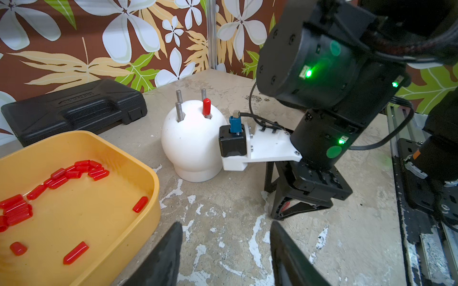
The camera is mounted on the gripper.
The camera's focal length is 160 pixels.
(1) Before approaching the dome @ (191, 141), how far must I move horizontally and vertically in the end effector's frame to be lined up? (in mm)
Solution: Left 53mm, then down 21mm
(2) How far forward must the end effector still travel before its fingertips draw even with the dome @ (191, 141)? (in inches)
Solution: 5.9in
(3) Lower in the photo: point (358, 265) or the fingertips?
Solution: Point (358, 265)
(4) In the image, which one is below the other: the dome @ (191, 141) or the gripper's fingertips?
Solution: The gripper's fingertips
